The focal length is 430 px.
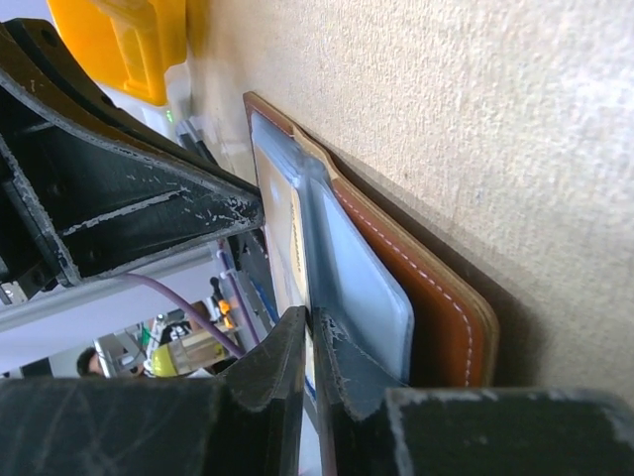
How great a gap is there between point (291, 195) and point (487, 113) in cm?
8.0

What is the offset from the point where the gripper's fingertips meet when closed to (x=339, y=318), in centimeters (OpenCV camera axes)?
(1.0, -0.4, -1.8)

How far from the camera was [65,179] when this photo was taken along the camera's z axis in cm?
17.0

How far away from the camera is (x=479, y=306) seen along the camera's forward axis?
0.250 ft

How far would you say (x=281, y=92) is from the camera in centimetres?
15.1

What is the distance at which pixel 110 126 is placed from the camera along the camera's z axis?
0.170m

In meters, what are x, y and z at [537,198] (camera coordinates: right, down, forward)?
(0.032, -0.006, 0.062)

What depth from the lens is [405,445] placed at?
3.0cm

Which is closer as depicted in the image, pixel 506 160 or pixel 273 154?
pixel 506 160

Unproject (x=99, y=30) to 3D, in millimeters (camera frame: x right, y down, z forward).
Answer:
(-156, -149, 305)

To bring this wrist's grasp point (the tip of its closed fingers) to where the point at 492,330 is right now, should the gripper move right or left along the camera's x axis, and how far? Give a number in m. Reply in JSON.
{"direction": "right", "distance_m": 0.034}

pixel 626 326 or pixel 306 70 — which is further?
pixel 306 70

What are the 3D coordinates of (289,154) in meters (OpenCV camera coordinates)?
(-0.009, -0.027, 0.141)

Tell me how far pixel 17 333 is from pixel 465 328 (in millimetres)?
929

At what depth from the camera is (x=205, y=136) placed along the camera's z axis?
1.277ft

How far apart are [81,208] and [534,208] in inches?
6.74

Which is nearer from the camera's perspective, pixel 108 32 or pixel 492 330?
pixel 492 330

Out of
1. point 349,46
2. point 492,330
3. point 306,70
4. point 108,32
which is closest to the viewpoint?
point 492,330

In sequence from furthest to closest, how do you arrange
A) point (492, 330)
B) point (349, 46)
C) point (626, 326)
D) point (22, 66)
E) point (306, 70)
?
point (22, 66) > point (306, 70) > point (349, 46) > point (492, 330) > point (626, 326)

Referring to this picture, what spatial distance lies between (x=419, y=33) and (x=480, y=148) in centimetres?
2.3

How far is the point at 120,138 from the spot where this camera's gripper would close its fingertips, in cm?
10.0

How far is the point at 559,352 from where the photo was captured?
6.7 cm

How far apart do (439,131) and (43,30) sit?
176 mm

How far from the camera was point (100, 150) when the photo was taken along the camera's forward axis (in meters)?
0.165

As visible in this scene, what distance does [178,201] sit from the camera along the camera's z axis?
17.8 cm

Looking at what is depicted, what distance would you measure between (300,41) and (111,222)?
11.1 centimetres

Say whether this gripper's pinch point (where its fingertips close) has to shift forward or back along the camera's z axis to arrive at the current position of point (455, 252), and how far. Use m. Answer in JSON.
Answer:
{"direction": "back", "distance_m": 0.063}
